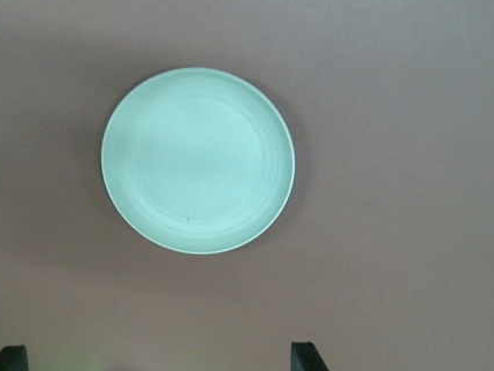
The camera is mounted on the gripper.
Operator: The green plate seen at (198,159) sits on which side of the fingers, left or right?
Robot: Right.
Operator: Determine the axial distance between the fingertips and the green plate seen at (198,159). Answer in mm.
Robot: 379 millimeters.
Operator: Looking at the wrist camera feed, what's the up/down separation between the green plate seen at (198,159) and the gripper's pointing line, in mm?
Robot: 52 millimeters up.
